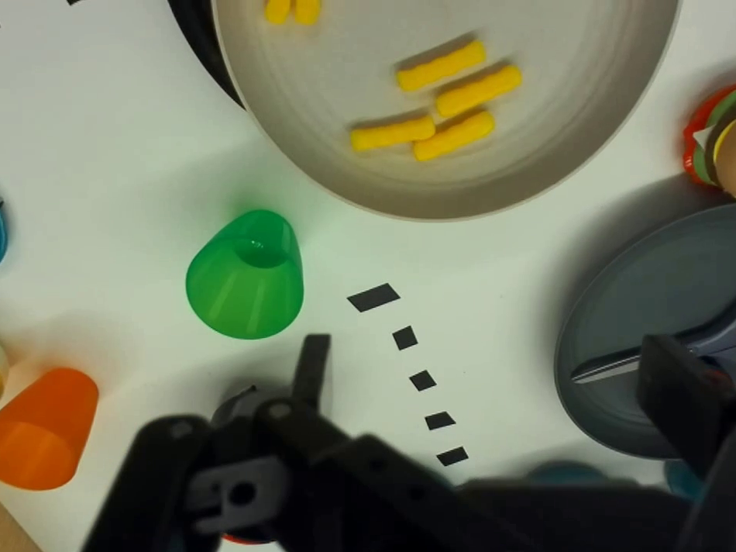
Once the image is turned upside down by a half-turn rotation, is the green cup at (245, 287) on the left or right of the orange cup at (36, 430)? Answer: left
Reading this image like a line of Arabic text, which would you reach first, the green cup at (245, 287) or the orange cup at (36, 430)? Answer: the green cup
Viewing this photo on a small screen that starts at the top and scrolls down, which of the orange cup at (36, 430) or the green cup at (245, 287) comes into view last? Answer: the orange cup
